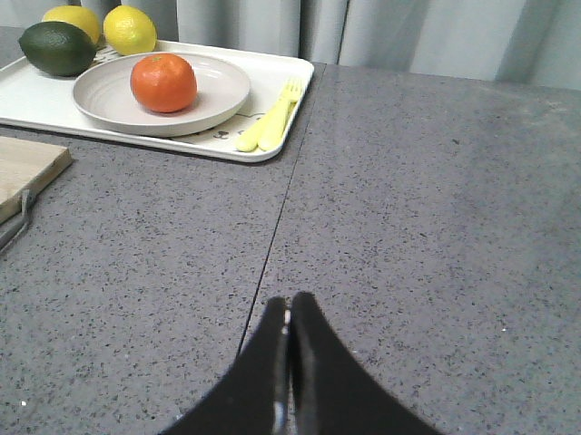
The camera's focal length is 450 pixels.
Which would the camera see as farther away: point (430,384) or point (543,16)?
Answer: point (543,16)
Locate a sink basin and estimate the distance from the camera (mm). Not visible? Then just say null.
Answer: null
Need the closer of the plate at (221,91) and point (449,236) to the camera. Not visible? Then just say null.
Answer: point (449,236)
Find the tray. Give the pixel, then the depth in mm. Not visible? Then just say null.
Answer: (36,95), 537mm
